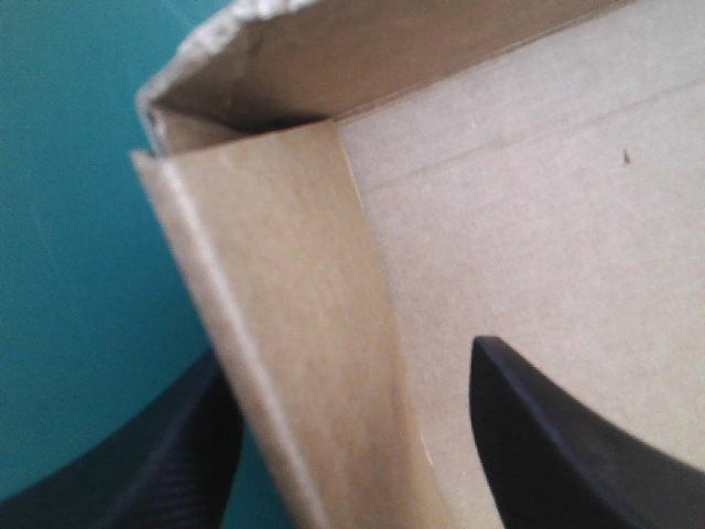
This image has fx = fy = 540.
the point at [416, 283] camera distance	0.178 meters
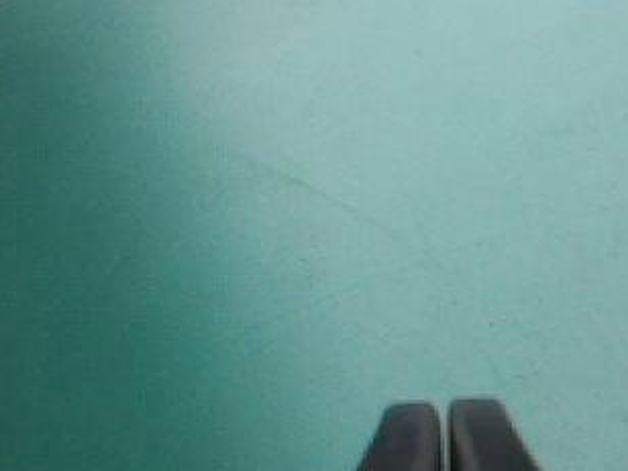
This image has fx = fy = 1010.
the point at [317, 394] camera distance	0.372 meters
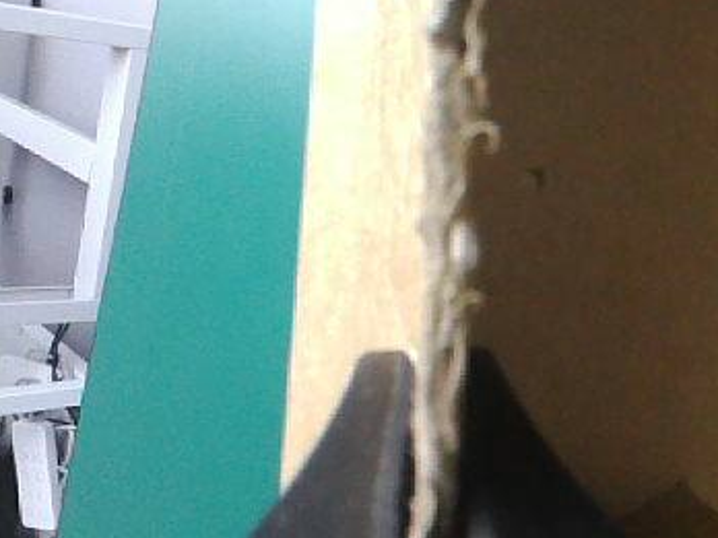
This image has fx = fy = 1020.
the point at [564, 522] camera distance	0.082 meters
